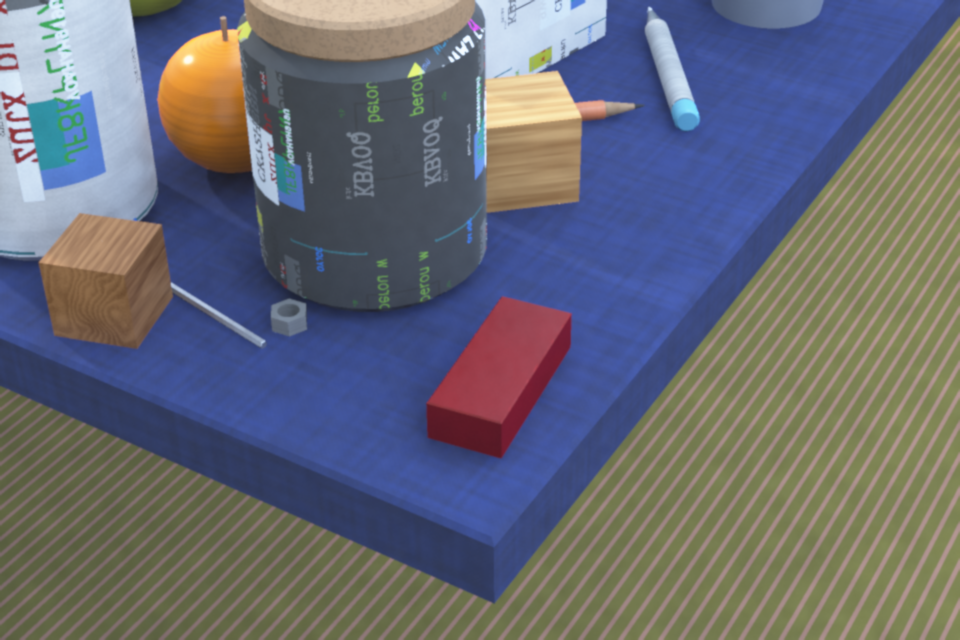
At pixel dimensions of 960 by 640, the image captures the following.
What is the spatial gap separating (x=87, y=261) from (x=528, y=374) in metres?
0.165

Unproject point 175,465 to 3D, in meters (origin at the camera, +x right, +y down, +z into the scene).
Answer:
(-0.313, 0.150, 1.639)

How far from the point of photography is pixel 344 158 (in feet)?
1.822

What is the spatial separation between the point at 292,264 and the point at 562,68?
0.217m

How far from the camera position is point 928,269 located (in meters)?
1.904

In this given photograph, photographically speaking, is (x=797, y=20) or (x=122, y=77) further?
(x=797, y=20)

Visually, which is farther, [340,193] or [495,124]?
[495,124]

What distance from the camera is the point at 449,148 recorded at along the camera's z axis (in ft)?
1.862

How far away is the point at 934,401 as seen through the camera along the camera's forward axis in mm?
1710

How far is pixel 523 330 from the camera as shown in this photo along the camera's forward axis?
56.6cm

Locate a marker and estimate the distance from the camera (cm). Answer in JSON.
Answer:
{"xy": [671, 73], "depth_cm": 72.7}

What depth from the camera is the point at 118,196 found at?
2.056 feet

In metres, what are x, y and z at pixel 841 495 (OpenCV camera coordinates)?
(0.362, 0.176, 1.595)

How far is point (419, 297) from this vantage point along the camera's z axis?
1.958 ft

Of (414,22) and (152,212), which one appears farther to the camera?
(152,212)

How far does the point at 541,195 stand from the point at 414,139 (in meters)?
0.113

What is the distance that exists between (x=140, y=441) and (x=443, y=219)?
0.450ft

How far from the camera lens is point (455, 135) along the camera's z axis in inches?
22.33

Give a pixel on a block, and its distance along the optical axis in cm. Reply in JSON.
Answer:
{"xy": [499, 377], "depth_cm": 54.5}
